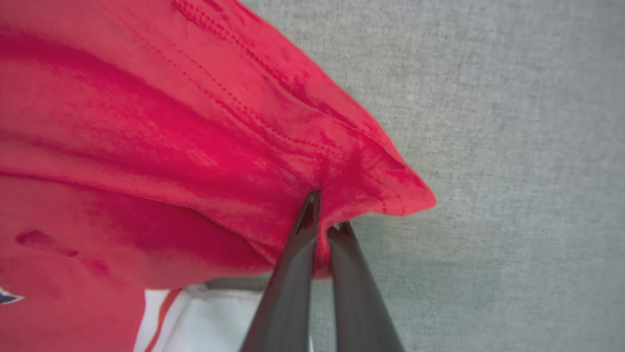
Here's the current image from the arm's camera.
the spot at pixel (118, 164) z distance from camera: 9.2 cm
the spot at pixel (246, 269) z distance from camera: 10.3 cm
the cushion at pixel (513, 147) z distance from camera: 9.6 cm
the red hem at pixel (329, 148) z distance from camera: 9.0 cm
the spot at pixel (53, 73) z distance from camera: 8.4 cm
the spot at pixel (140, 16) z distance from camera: 8.1 cm
